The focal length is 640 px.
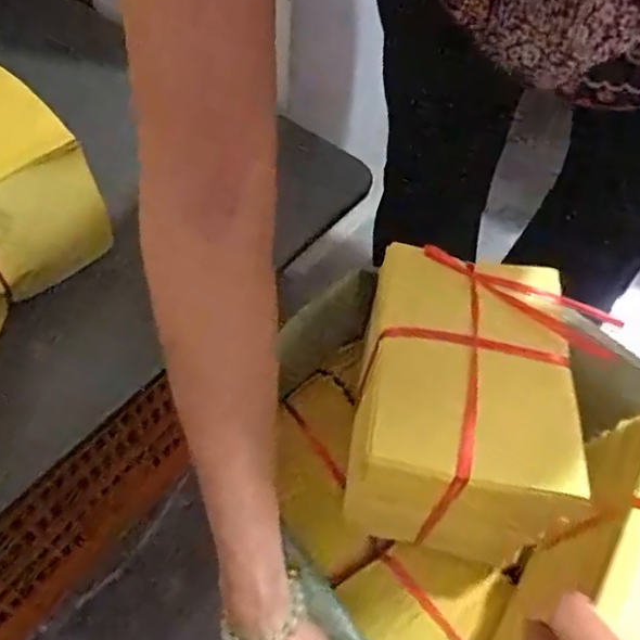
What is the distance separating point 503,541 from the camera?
0.434 m

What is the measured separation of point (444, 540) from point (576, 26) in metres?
0.404

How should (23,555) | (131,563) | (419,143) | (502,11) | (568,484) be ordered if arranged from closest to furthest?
(568,484) < (502,11) < (419,143) < (23,555) < (131,563)

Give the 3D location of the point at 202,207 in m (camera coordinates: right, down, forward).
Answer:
(-0.060, -0.057, 0.317)

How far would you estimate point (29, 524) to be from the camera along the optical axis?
29.80 inches

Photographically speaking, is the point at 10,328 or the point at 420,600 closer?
the point at 420,600

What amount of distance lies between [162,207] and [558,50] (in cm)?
38.6

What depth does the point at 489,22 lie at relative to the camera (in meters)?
0.526

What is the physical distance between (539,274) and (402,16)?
1.035 ft

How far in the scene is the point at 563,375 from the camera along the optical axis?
1.327 feet

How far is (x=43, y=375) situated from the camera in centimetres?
71.3

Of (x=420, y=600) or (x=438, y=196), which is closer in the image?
(x=420, y=600)

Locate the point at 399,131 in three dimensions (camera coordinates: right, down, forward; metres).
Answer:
(0.085, -0.202, 0.675)

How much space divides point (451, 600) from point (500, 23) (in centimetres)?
44.1

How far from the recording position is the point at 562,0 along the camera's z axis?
50.8 centimetres

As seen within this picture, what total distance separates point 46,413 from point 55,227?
237 millimetres

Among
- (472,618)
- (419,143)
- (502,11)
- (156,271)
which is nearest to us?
(156,271)

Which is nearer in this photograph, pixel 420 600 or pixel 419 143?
pixel 420 600

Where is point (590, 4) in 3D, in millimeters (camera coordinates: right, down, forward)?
(210, -245, 490)

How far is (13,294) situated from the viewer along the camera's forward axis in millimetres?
619

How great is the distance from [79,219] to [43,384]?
0.200 m

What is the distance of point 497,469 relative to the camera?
37.4 centimetres

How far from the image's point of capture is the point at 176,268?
31.9 centimetres
